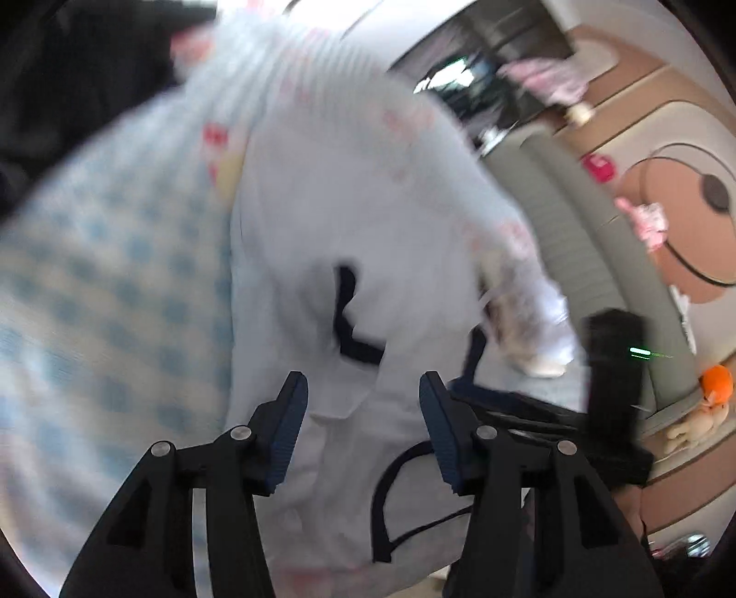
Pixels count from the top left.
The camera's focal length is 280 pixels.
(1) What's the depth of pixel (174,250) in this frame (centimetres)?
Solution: 14.6 cm
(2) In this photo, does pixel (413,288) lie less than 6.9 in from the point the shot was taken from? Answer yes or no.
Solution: No
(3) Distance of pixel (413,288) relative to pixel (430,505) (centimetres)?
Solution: 23.3 cm
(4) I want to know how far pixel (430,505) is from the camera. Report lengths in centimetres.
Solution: 19.3 cm
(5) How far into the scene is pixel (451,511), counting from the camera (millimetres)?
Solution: 202 mm
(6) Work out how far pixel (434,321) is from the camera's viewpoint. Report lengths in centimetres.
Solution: 32.2 cm
